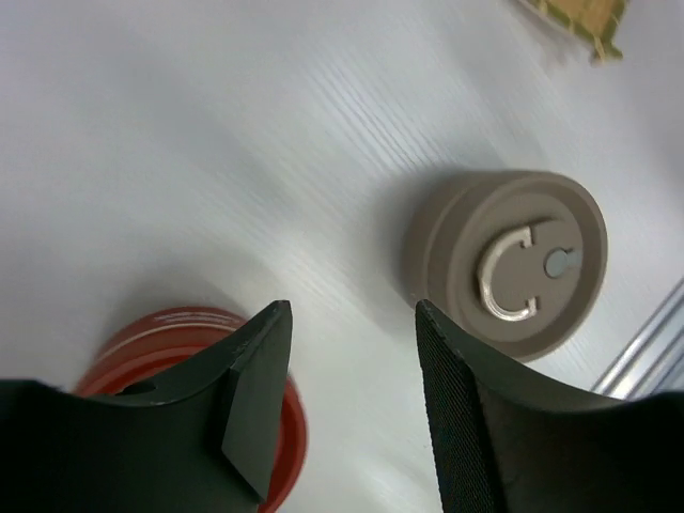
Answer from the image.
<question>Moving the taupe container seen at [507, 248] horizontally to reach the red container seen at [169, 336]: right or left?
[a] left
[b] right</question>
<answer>a</answer>
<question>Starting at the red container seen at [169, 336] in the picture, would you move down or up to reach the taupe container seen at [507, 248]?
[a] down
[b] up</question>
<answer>b</answer>
